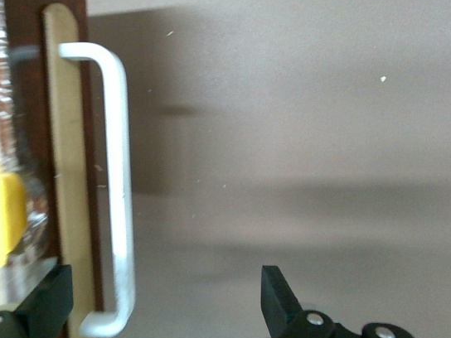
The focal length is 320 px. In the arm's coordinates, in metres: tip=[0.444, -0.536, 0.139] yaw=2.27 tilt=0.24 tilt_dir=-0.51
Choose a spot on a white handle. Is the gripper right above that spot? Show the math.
White handle: at (118, 159)
Going straight down, the gripper lands at: (212, 193)
Gap right in the picture: about -0.029 m
Gap up in the picture: about 0.059 m
Picture right, in the arm's axes = (cos(yaw), sin(yaw)) = (cos(2.27), sin(2.27)) = (-0.644, 0.765)
Picture up, in the arm's axes = (-sin(yaw), cos(yaw)) = (-0.765, -0.644)
Move = gap right * picture right + gap up * picture up = -0.029 * (-0.644, 0.765) + 0.059 * (-0.765, -0.644) = (-0.026, -0.060) m
Target = tip + move = (0.444, -0.536) + (-0.026, -0.060) = (0.418, -0.596) m
Length of the move = sqrt((-0.026)^2 + (-0.060)^2) = 0.065 m
Lined up (within 0.02 m)? 0.065 >= 0.02, so no
